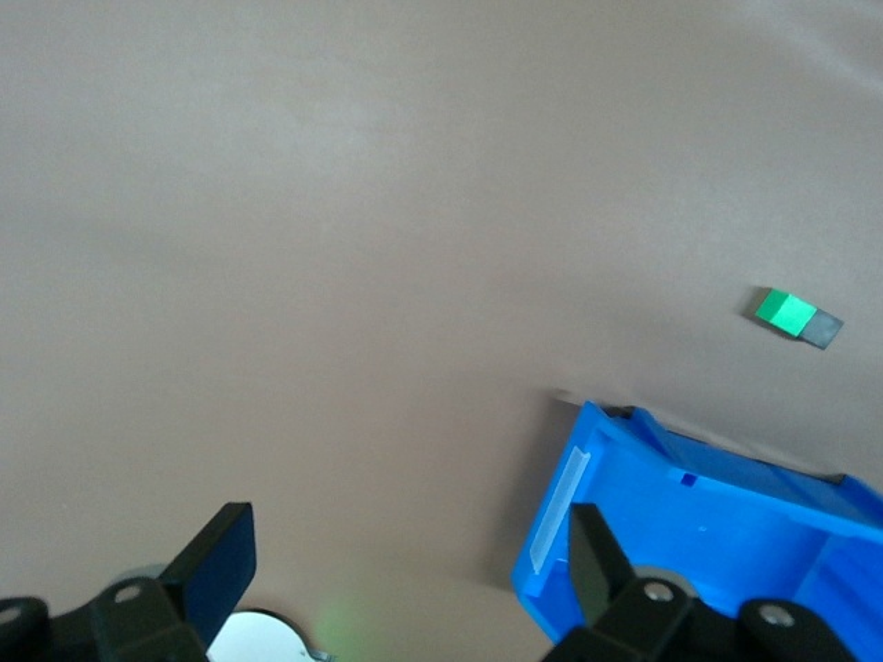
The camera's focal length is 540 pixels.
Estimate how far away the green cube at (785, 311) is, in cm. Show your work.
Real span ≈ 3.7 cm
Edges: (777, 327), (794, 296)
Span in the image = √((794 − 777)² + (327 − 296)²) = 35 px
Depth = focal length × real span / span in the image = 540 × 3.7 / 35 = 57.1 cm
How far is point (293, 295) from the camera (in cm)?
61.1
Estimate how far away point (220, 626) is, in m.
0.127
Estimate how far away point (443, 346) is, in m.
0.618
